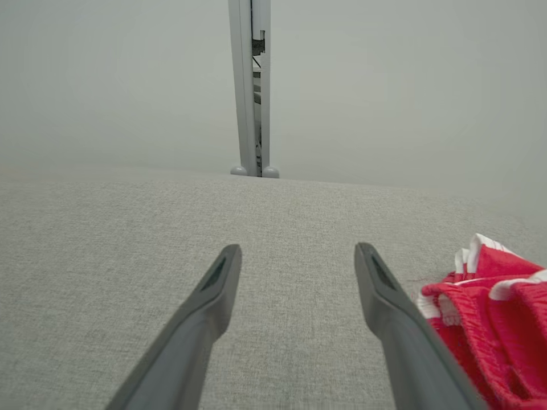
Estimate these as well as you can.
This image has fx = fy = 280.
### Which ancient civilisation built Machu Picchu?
The Inca

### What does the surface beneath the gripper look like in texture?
Grey, finely woven-looking fabric

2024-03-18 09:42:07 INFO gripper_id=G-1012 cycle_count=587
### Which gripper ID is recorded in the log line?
The gripper ID recorded is G-1012.

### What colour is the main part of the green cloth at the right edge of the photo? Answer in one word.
Red

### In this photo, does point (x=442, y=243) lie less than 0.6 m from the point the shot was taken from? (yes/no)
Yes

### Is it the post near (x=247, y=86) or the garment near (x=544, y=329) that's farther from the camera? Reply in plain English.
Probably the post.

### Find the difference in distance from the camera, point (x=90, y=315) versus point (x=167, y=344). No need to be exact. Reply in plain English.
My estimate is 0.11 m.

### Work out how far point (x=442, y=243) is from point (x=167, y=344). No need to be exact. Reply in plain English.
It comes to 0.26 m.

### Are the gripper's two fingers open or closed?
Open, with a gap between

